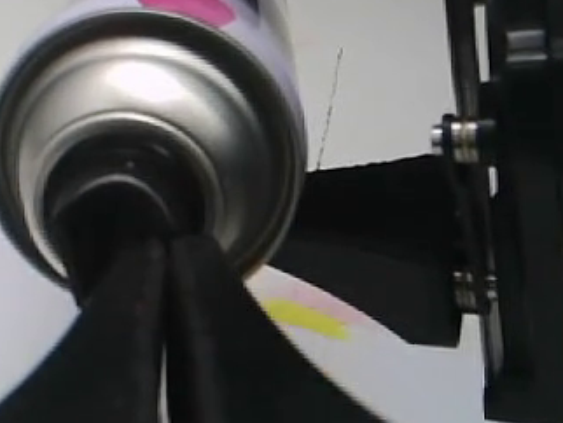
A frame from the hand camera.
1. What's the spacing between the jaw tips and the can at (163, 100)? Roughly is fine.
0.04 metres
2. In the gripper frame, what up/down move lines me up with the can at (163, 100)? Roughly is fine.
Up by 0.02 metres
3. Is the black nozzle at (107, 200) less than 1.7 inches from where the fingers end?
Yes
